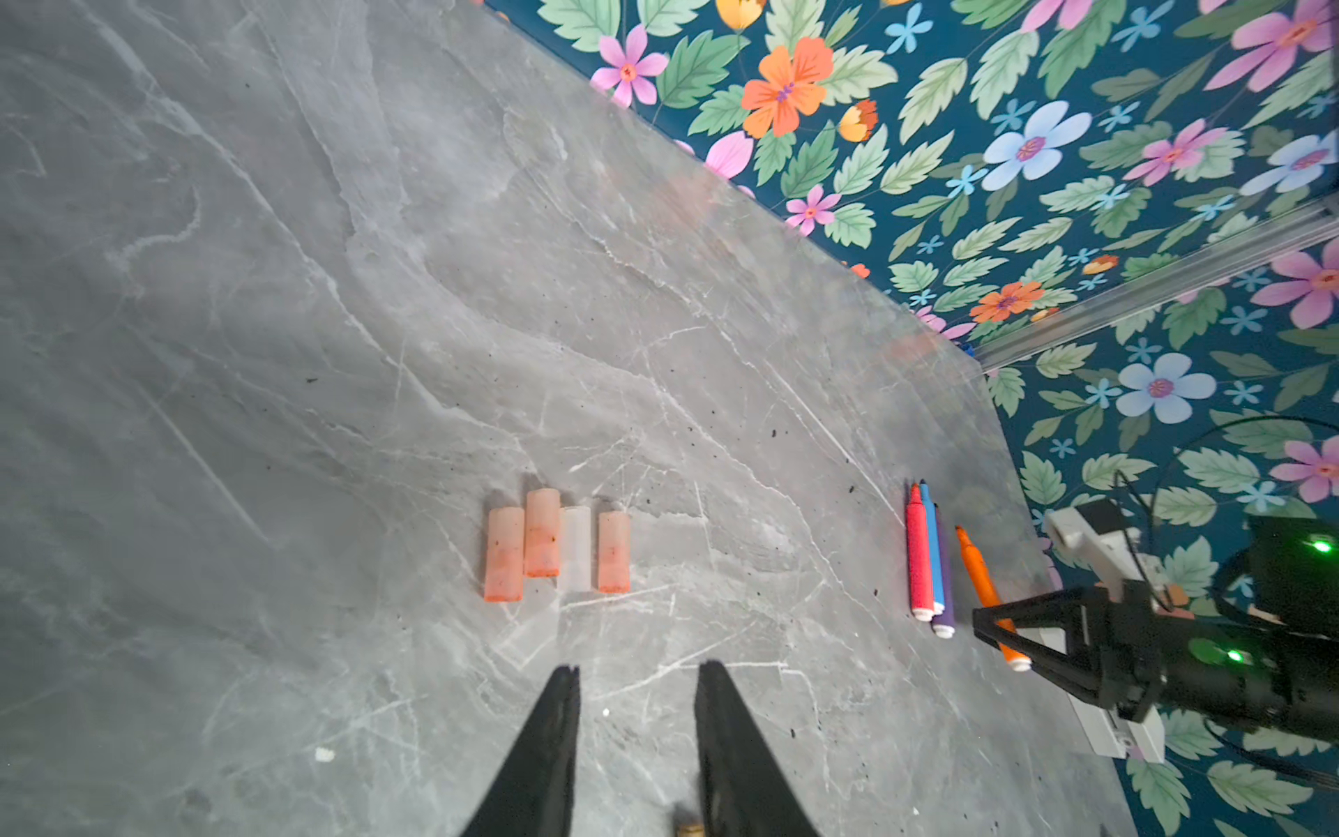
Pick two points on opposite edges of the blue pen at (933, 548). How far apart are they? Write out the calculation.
True size ≈ 11.5 cm
Opposite edges: (927, 484), (940, 612)
Size in pixels = √((940 − 927)² + (612 − 484)²) = 129 px
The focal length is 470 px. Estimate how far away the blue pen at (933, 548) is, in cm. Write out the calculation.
Distance = focal length × true size / size in pixels = 470 × 11.5 / 129 = 41.9 cm
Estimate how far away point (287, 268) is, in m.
0.19
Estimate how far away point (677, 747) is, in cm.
22.7
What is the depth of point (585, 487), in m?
0.24
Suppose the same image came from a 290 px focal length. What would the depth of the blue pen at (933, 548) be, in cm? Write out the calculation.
Distance = focal length × true size / size in pixels = 290 × 11.5 / 129 = 25.9 cm
